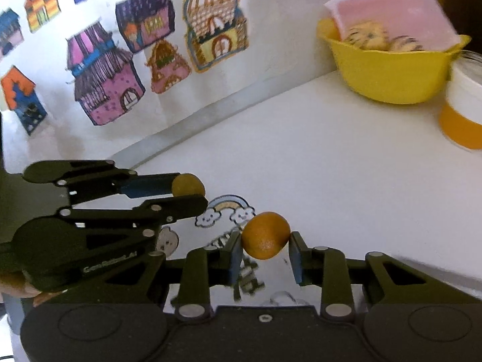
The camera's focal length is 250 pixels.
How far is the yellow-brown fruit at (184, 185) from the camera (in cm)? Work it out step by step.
Actual size ≈ 2.7 cm
Edges: (171, 185), (203, 185)
Apparent size = 203 - 171 = 32 px
Distance from the camera = focal length × actual size / apparent size = 250 × 2.7 / 32 = 21.1 cm
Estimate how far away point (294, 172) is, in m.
0.257
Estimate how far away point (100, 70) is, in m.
0.204
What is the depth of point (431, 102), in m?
0.309
